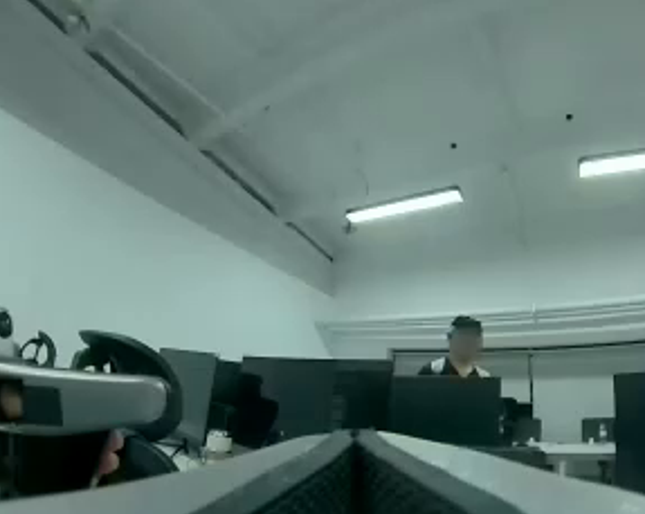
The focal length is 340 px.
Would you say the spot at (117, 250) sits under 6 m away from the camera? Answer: yes
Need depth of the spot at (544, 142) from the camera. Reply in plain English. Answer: The spot at (544, 142) sits 2.58 m from the camera.
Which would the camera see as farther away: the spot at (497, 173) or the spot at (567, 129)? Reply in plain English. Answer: Out of the spot at (497, 173) and the spot at (567, 129), the one further from the camera is the spot at (497, 173).
